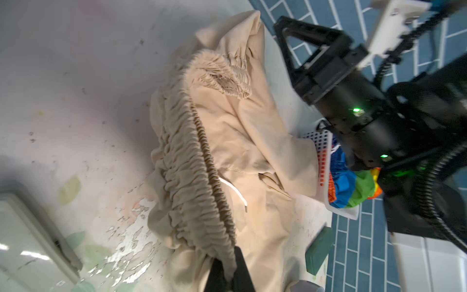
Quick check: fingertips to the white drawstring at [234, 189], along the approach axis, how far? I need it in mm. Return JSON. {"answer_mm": 196}
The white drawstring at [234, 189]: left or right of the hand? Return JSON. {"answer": "right"}
